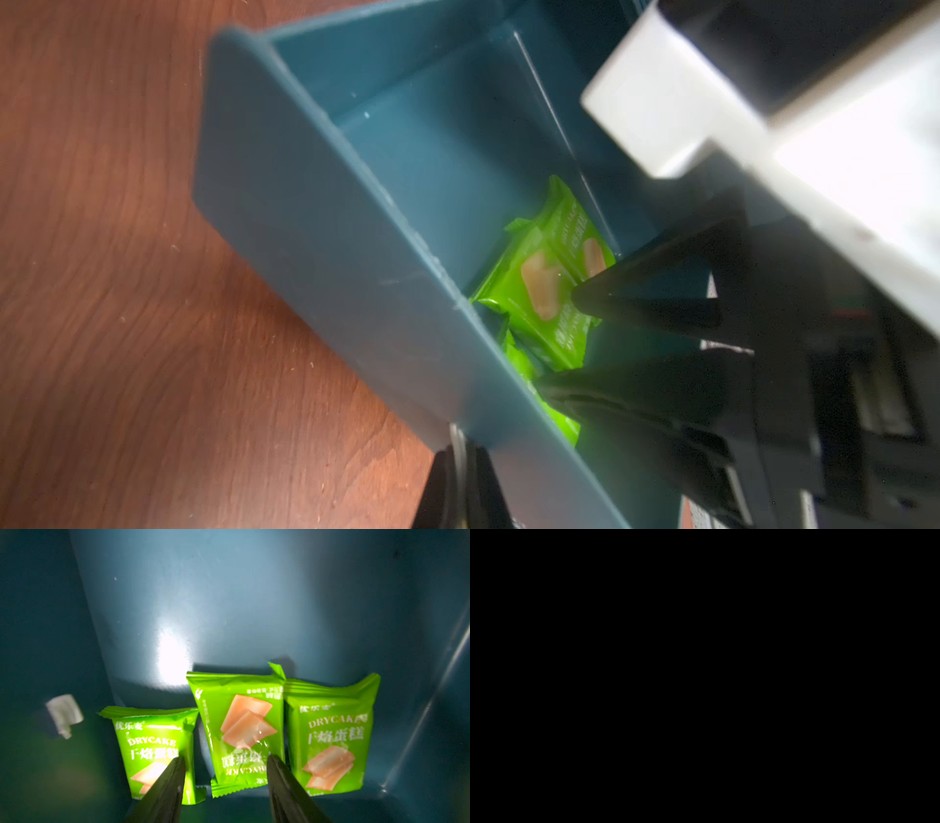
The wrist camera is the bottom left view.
Looking down the gripper's axis, how far ahead of the tips is the teal drawer @ x=229, y=592?
a. 8 cm
b. 3 cm
c. 5 cm
b
wrist camera vertical offset from the gripper axis to the teal drawer @ x=229, y=592
a. down 8 cm
b. up 8 cm
b
